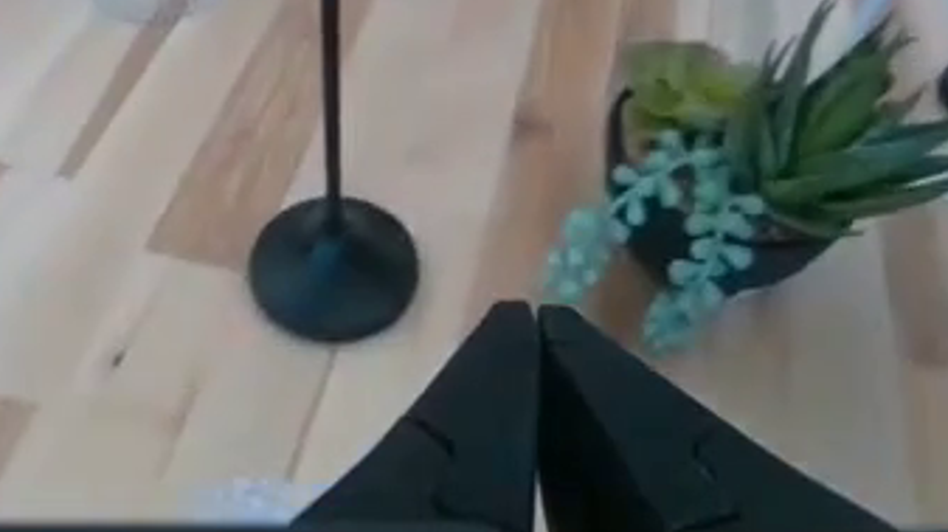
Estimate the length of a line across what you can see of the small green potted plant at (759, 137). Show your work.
True span ~ 13.6 cm
Opposite edges: (549, 256), (892, 63)
Span in the image = sqrt((892 - 549)**2 + (256 - 63)**2) = 394 px
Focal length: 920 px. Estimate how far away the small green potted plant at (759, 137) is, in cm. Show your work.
Depth = focal length * true span / span in the image = 920 * 13.6 / 394 = 31.8 cm
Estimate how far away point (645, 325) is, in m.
0.35
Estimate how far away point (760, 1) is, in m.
0.52
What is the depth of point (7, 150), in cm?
39.5
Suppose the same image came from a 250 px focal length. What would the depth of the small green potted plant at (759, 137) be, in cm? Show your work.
Depth = focal length * true span / span in the image = 250 * 13.6 / 394 = 8.6 cm
